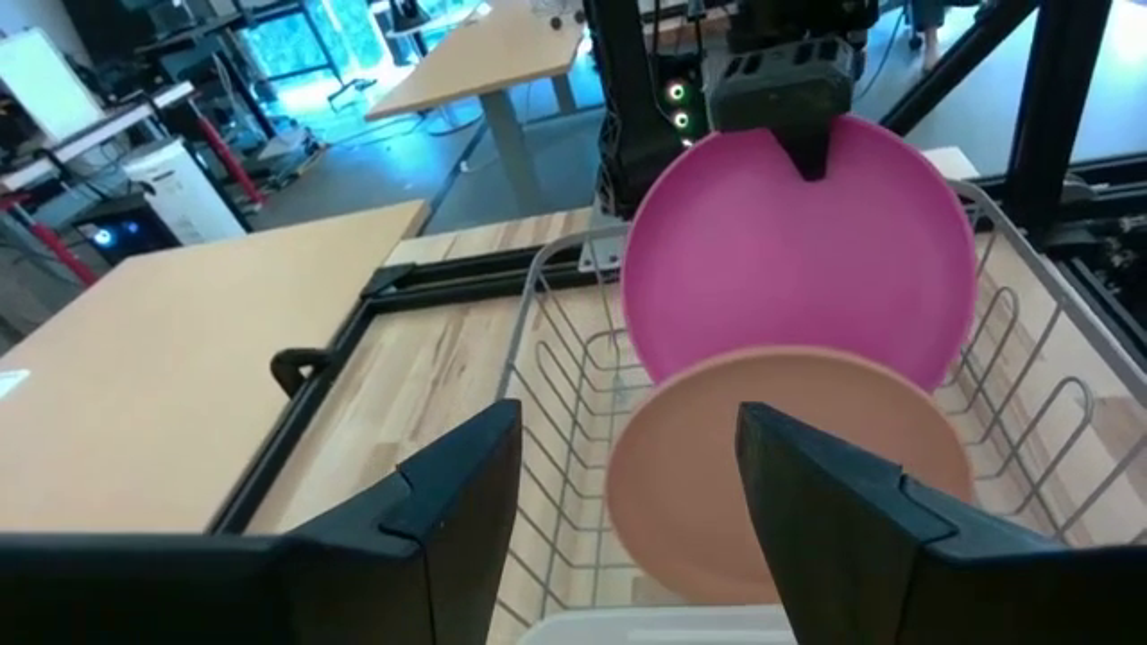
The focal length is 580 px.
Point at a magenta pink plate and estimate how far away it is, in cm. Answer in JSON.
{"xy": [778, 258], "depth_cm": 35.6}
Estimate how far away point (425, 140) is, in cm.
379.5
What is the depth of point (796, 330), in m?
0.353
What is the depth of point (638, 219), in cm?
36.1
